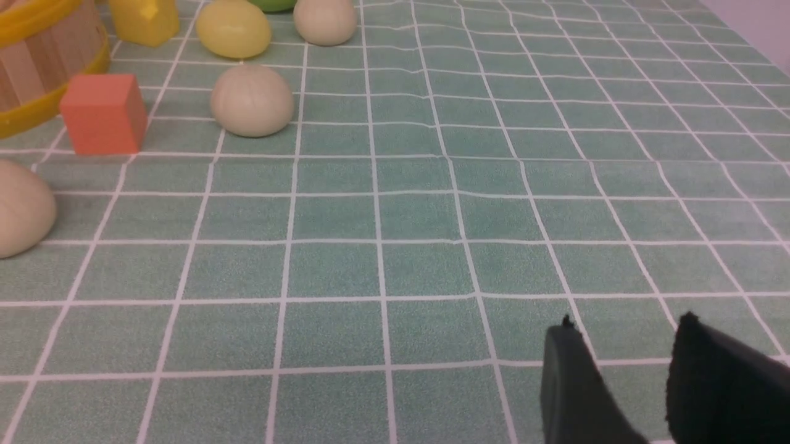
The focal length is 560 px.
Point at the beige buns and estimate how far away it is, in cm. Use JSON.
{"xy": [19, 207], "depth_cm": 26.3}
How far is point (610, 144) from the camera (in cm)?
40.3
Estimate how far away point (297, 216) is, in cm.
31.4
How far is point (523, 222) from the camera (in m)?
0.328
